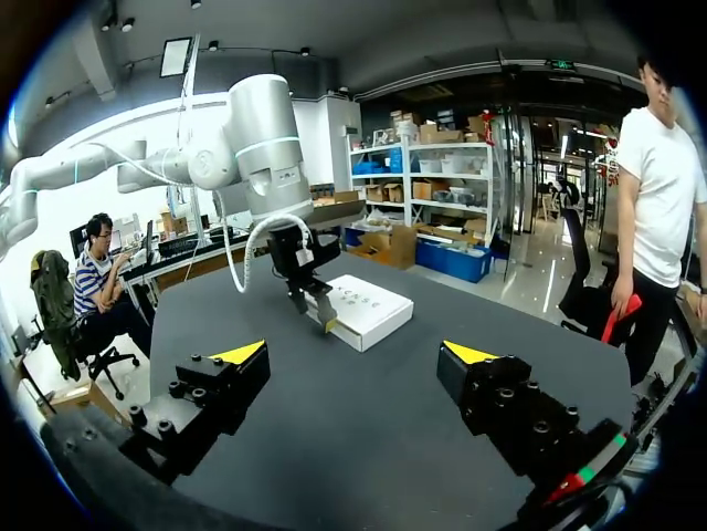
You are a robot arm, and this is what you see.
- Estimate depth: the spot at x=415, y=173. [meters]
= 2.84
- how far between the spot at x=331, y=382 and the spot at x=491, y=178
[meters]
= 2.46
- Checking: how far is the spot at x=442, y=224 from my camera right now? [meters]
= 3.08
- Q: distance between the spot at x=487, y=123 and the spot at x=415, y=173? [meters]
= 1.23
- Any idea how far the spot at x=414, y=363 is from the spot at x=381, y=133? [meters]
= 3.70
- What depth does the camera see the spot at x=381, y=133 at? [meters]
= 3.24
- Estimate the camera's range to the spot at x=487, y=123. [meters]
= 1.76
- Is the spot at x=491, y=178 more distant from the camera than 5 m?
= no
